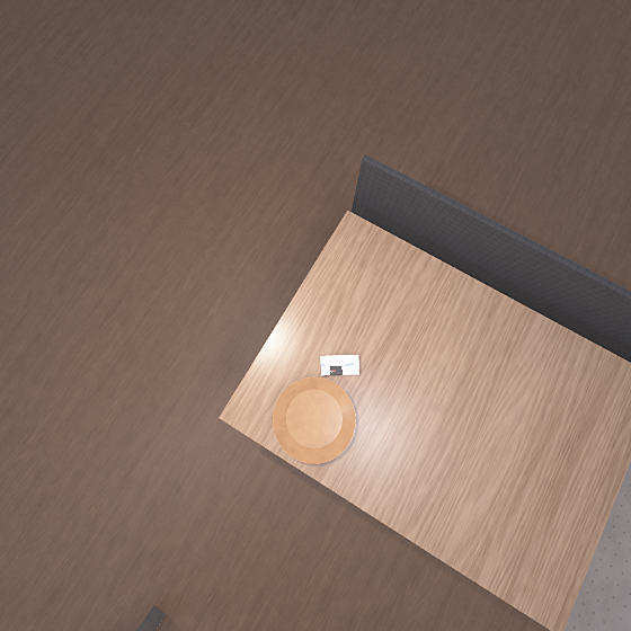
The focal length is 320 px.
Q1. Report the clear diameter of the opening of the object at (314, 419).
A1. About 0.23 m

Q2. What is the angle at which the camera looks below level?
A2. About 80°

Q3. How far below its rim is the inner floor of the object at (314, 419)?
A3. About 0.02 m

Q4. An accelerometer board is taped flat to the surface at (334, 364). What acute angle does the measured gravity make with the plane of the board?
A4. About 90°

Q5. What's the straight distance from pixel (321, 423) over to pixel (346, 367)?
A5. About 0.17 m

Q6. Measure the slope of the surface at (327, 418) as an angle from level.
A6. About 0°

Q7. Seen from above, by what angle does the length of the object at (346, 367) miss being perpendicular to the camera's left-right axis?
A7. About 90°

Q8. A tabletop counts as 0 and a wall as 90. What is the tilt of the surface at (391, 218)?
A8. About 90°

